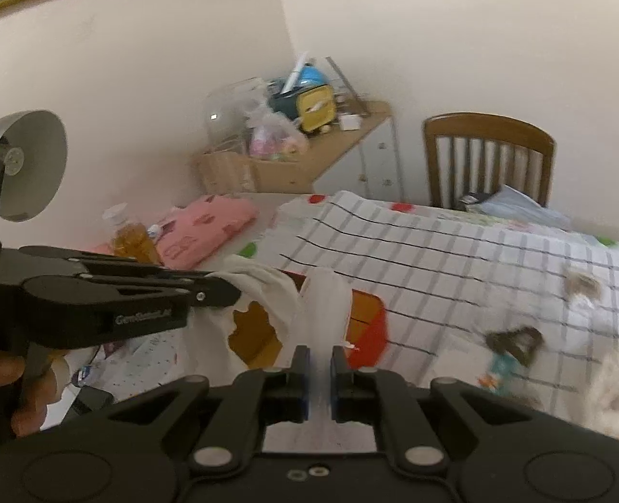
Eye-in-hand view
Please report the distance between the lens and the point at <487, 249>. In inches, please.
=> 19.5 in
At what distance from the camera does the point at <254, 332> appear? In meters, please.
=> 0.460 m
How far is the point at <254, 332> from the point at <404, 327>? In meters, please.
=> 0.193 m
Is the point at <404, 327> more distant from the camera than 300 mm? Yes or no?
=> yes
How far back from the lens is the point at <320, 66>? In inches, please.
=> 47.0 in
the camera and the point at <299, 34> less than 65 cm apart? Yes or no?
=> no
